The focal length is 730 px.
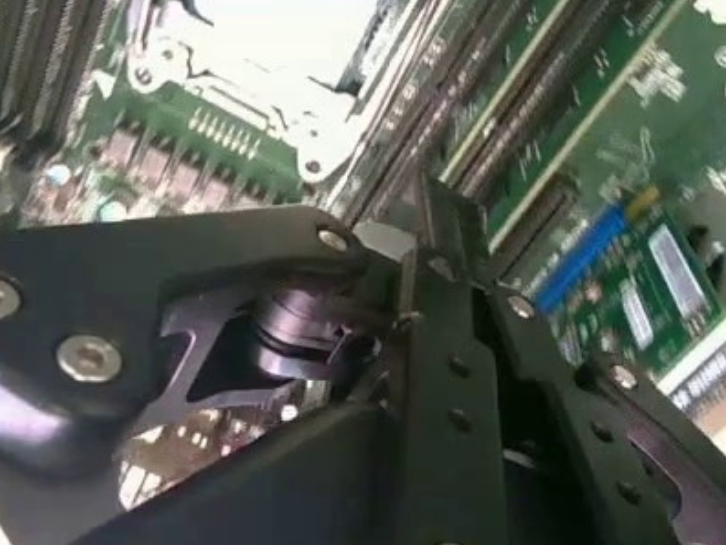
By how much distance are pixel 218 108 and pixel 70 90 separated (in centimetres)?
4.5

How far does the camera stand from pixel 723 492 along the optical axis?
0.102 metres

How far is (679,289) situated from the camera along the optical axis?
0.561 feet

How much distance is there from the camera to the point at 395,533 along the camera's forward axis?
0.067 meters

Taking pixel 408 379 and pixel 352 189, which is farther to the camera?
pixel 352 189

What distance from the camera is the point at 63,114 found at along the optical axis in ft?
0.725

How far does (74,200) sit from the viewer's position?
23.9 centimetres

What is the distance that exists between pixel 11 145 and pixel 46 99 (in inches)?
0.68

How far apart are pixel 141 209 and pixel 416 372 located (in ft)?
0.554

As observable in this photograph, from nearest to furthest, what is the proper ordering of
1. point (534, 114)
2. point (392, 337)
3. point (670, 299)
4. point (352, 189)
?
point (392, 337) → point (670, 299) → point (534, 114) → point (352, 189)

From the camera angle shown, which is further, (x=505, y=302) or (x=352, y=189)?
(x=352, y=189)

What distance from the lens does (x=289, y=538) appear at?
70 mm

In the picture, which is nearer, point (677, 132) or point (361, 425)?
point (361, 425)

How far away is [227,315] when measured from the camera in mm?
107

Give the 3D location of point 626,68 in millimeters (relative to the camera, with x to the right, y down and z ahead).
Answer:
(64, -50, 173)

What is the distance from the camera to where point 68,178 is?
0.234 meters

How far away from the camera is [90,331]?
7.9cm

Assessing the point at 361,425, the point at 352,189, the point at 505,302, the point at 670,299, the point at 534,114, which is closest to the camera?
the point at 361,425

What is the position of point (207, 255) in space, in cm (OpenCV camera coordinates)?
(-2.1, -0.2, 10.1)

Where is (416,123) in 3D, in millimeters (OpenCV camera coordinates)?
(15, -43, 210)

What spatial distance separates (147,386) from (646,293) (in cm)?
14.4

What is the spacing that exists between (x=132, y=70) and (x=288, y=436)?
0.161m
